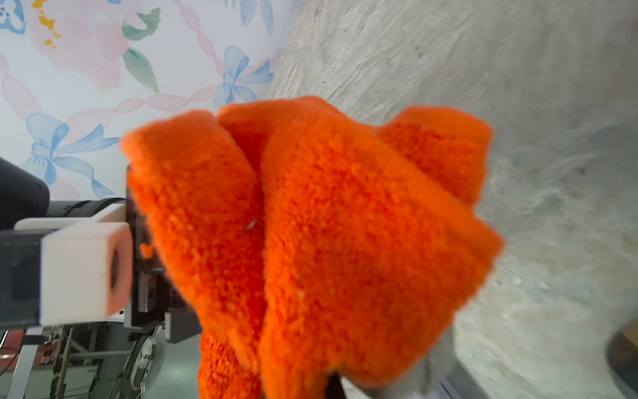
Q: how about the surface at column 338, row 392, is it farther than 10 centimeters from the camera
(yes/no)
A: no
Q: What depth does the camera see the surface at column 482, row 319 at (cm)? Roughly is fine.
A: 24 centimeters
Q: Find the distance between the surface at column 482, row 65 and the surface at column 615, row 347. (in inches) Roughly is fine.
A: 9 inches
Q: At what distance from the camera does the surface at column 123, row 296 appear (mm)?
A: 112 millimeters
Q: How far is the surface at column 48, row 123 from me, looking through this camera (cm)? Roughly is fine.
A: 51 centimeters
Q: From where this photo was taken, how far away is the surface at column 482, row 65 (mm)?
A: 284 millimeters
